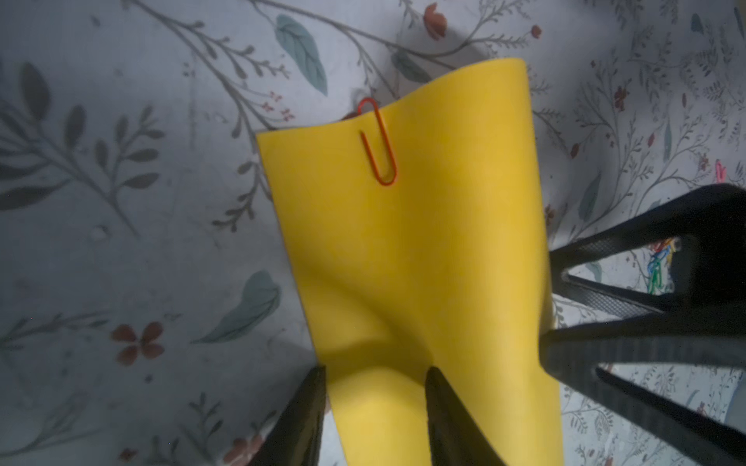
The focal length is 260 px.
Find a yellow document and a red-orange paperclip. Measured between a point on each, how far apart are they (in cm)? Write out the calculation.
Yellow document: at (420, 258), depth ≈ 9.3 cm
Red-orange paperclip: at (369, 99), depth ≈ 9.4 cm
Gap in the image plane ≈ 5.6 cm
Depth gap = 9.4 - 9.3 = 0.1 cm
Straight-line distance = √(gap in the image plane² + depth gap²) = √(5.6² + 0.1²) = 5.6 cm
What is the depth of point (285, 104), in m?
0.084
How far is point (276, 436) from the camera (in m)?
0.065
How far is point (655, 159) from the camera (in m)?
0.182
